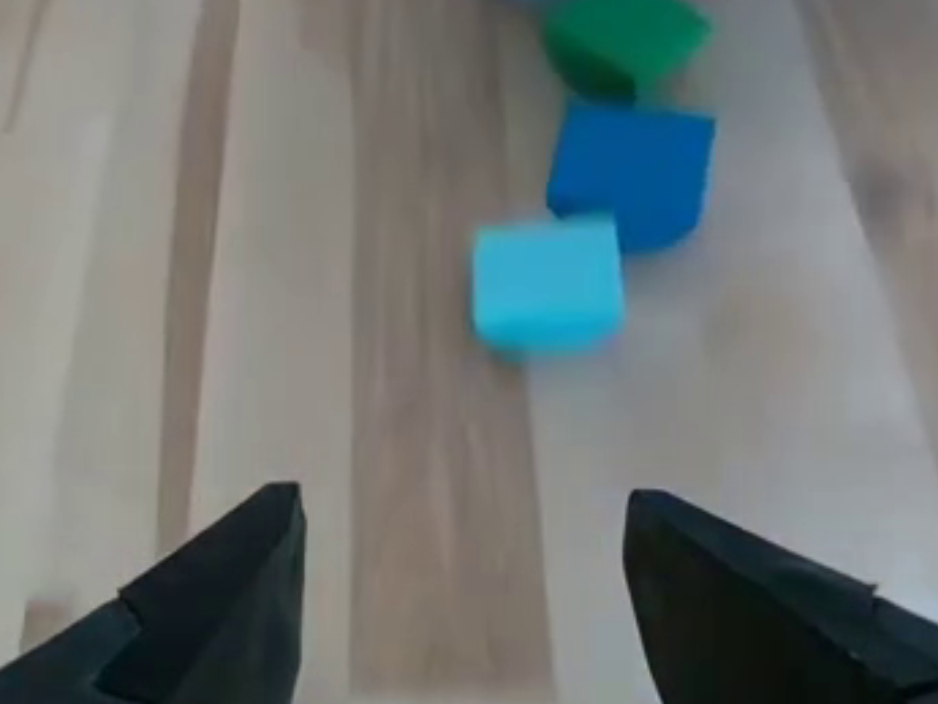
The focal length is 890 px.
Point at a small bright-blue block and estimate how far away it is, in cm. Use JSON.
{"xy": [550, 297], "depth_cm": 21.5}
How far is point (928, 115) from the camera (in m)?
0.234
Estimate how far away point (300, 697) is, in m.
0.202
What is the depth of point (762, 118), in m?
0.245
